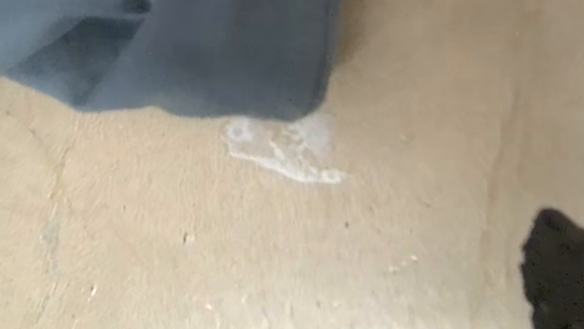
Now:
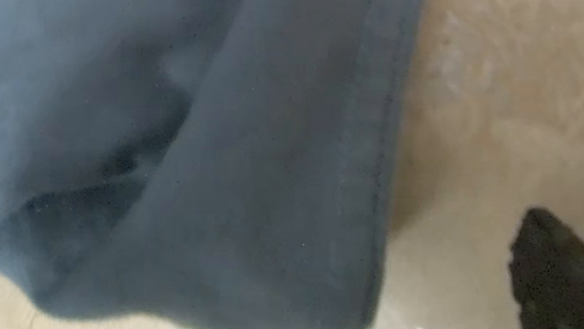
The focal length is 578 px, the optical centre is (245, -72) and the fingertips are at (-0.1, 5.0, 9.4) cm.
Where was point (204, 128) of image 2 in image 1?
out of view
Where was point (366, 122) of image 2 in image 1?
out of view
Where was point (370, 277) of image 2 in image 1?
[322, 55]
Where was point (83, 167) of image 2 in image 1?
out of view
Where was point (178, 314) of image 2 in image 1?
[180, 96]
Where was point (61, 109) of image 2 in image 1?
out of view
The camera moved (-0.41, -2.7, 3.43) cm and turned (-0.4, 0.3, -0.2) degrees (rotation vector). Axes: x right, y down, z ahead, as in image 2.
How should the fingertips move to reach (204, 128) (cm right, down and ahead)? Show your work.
Same point in image 1: out of view, so can't triangulate
Estimated depth ≈ 10.8 cm
Right of the camera ≈ -0.8 cm
Down from the camera ≈ 3.5 cm
Offset = (right, down, depth) - fingertips = (-0.8, 3.5, 10.8) - (-0.1, 5.0, 9.4) = (-0.7, -1.5, 1.4) cm
Is that point where the fingertips would close? no
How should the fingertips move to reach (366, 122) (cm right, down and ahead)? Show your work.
Same point in image 1: out of view, so can't triangulate
Estimated depth ≈ 11.0 cm
Right of the camera ≈ 2.3 cm
Down from the camera ≈ 3.5 cm
Offset = (right, down, depth) - fingertips = (2.3, 3.5, 11.0) - (-0.1, 5.0, 9.4) = (2.4, -1.5, 1.6) cm
Is that point where the fingertips would close? no
